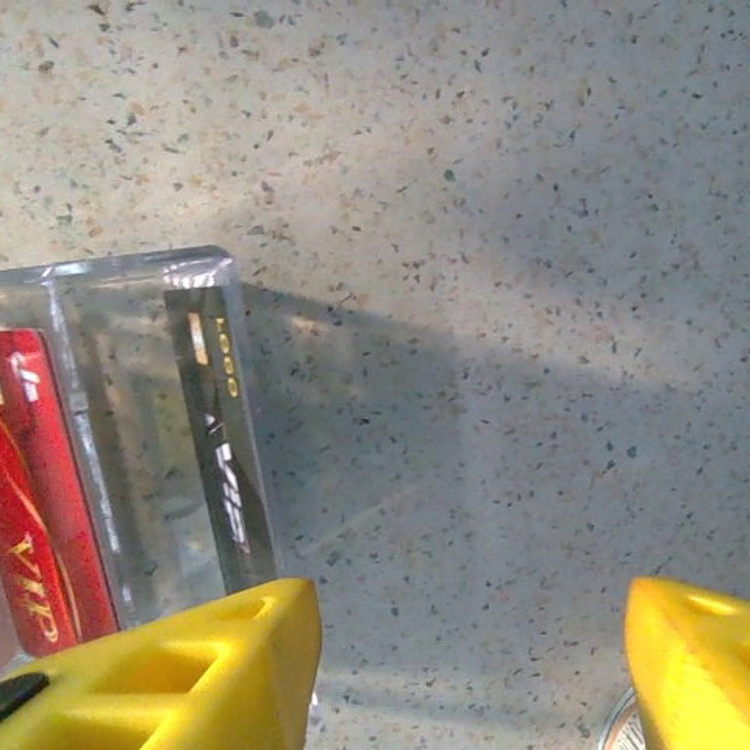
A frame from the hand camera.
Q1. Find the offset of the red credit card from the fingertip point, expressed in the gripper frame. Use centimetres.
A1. Reaching the red credit card means the fingers travel 9.9 cm left, 0.3 cm up and 4.4 cm forward.

